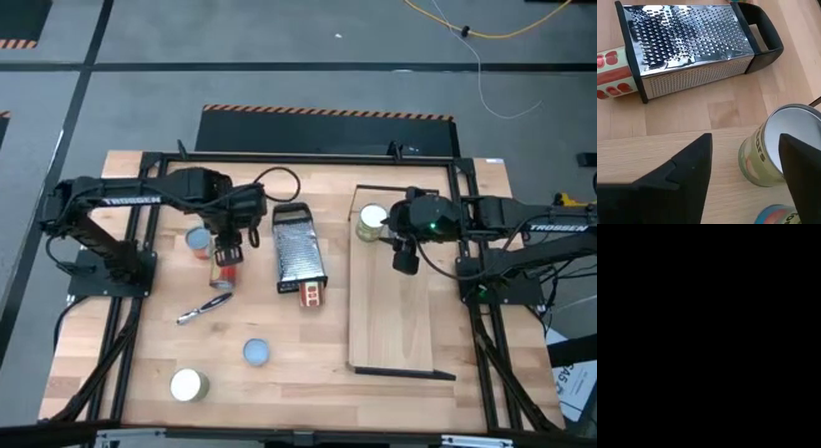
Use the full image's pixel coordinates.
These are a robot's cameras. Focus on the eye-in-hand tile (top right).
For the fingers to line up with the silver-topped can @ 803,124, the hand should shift 5.4 cm right.
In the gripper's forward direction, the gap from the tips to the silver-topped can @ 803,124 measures 6.3 cm.
